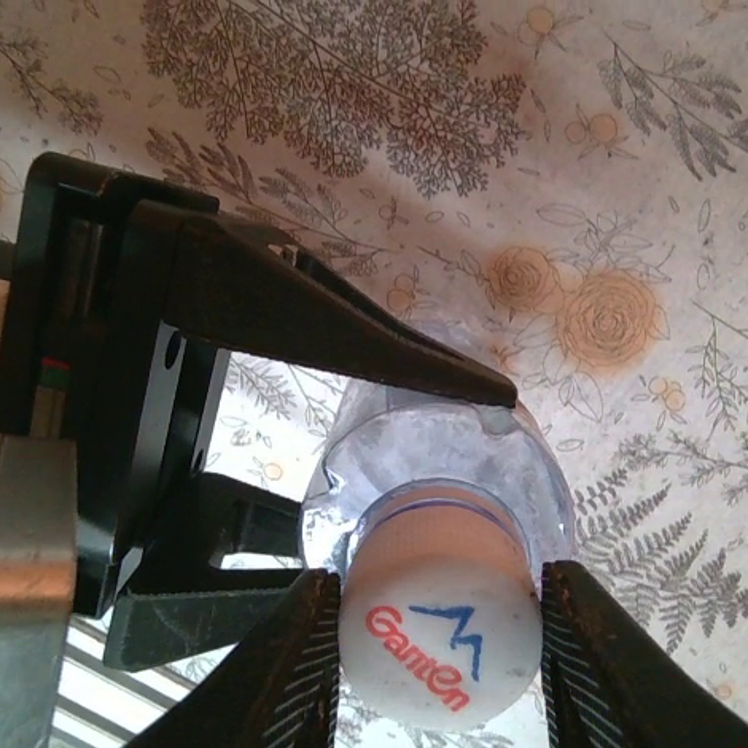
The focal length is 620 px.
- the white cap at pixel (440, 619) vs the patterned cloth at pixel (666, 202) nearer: the white cap
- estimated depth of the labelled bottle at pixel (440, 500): 10.0 cm
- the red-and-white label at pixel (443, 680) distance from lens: 9.1 cm
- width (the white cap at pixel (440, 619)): 2.9 cm
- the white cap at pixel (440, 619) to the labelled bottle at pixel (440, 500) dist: 1.9 cm
